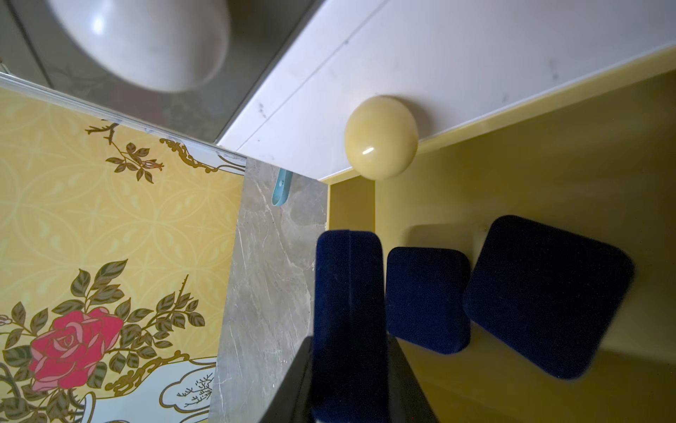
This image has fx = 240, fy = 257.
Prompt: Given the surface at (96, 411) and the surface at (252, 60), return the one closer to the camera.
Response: the surface at (252, 60)

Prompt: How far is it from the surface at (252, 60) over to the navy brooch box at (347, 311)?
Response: 0.080 m

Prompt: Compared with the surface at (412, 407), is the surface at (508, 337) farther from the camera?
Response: yes

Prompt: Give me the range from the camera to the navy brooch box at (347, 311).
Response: 0.077 m

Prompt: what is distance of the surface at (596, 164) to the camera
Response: 0.122 m

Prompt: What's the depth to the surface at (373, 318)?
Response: 0.076 m

